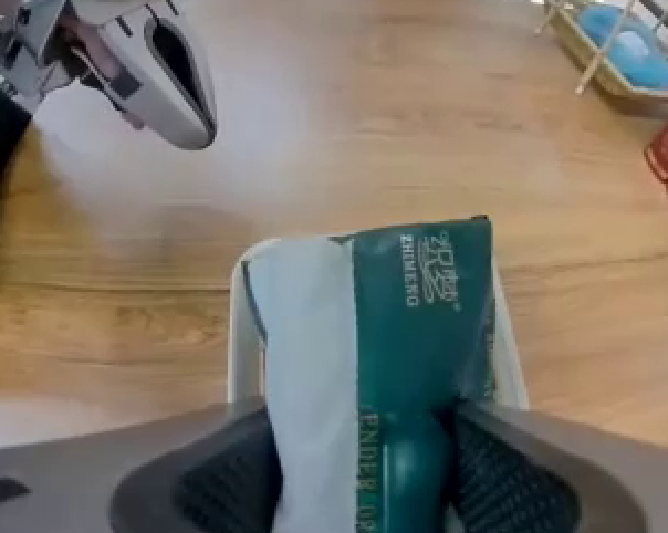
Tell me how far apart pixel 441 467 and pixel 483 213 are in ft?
0.790

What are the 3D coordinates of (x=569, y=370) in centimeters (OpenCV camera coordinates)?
(18.2, 8.6, 21.8)

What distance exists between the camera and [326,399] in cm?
8.7

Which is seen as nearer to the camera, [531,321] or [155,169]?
[531,321]

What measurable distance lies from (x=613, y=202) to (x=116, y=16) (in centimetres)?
44.5

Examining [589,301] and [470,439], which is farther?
[589,301]

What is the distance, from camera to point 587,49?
31.5cm

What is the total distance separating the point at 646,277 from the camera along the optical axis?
23.8 cm

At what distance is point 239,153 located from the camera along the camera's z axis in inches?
12.46

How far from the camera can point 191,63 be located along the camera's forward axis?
8.28 inches

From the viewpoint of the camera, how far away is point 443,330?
93 mm

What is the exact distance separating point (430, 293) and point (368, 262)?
0.020 m

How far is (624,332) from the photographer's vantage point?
0.732 feet

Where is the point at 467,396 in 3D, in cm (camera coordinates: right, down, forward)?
(4.0, 4.0, 9.3)

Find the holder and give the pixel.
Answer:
(244,354)

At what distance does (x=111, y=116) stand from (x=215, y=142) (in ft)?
0.547

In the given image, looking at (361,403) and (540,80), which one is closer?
(361,403)

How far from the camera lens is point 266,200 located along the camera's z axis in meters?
0.293
